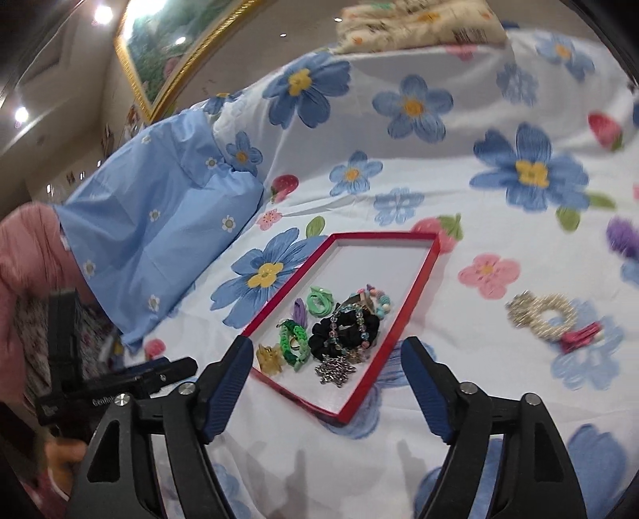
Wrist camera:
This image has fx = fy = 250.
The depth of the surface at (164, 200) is 705 millimetres.
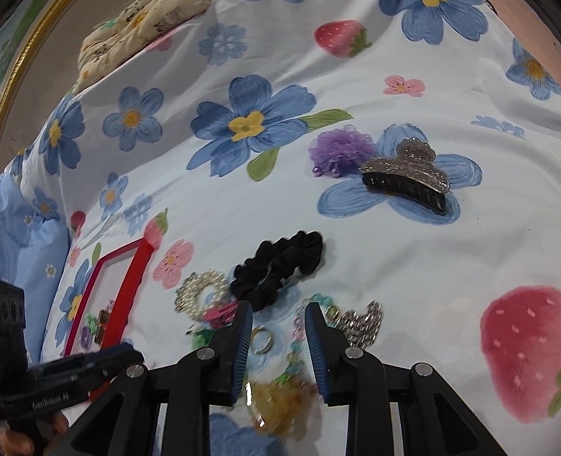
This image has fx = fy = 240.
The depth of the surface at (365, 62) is 377 millimetres.
